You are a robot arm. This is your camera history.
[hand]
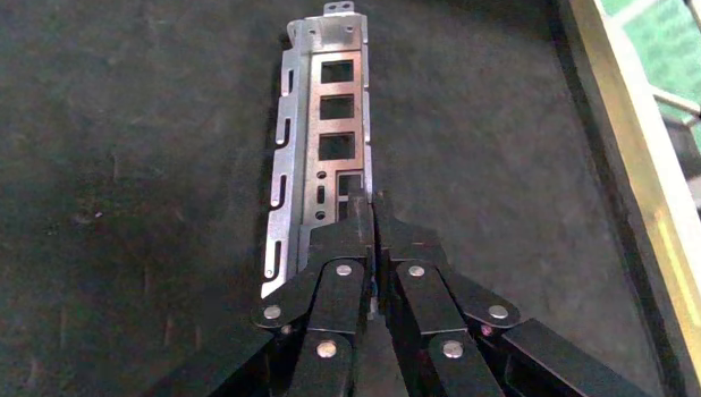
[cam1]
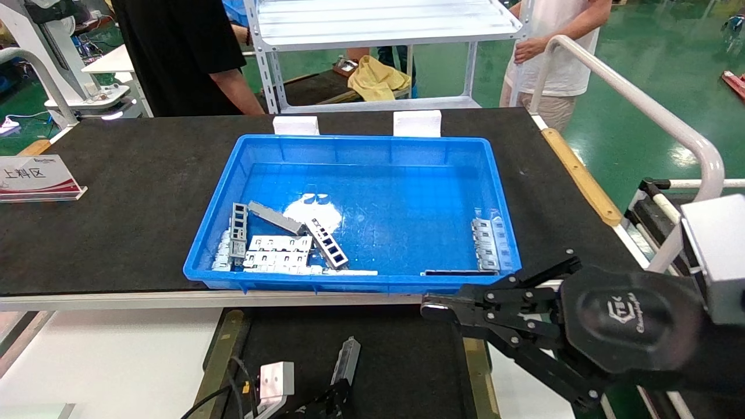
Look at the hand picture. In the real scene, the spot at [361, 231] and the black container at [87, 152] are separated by 88 mm, point to point.
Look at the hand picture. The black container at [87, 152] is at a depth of 152 mm.
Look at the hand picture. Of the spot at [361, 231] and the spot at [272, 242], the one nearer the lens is the spot at [361, 231].
